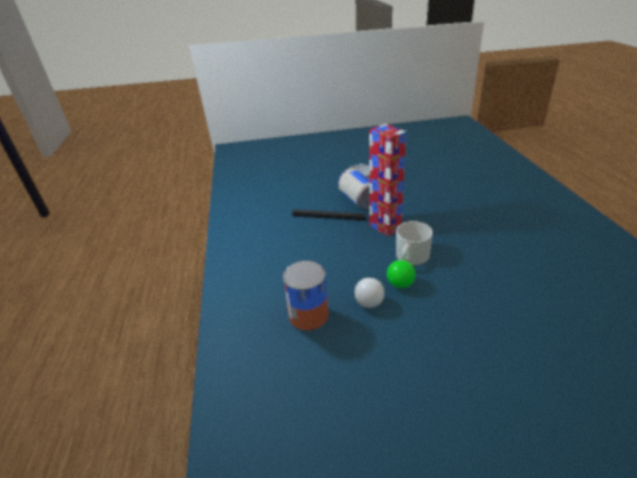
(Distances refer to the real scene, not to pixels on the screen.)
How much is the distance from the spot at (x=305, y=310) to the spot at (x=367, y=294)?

About 12.1 cm

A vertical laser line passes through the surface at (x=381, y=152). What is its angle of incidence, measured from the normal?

About 90 degrees

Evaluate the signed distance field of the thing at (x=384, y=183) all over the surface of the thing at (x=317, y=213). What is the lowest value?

About 2.2 cm

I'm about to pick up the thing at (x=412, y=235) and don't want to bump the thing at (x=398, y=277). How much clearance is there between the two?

About 1.3 cm

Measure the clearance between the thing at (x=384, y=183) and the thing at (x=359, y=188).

About 5.5 cm

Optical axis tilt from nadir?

About 54 degrees

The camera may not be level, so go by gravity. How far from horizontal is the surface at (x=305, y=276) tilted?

About 0 degrees

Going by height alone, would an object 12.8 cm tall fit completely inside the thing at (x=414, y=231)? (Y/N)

N

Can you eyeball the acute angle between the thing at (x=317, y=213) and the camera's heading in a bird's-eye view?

About 74 degrees

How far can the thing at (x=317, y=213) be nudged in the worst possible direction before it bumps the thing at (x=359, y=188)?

About 2.5 cm

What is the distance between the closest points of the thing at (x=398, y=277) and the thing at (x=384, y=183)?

About 14.2 cm

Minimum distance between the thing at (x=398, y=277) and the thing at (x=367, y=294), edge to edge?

About 2.8 cm

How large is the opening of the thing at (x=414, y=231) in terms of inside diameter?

About 7.3 cm

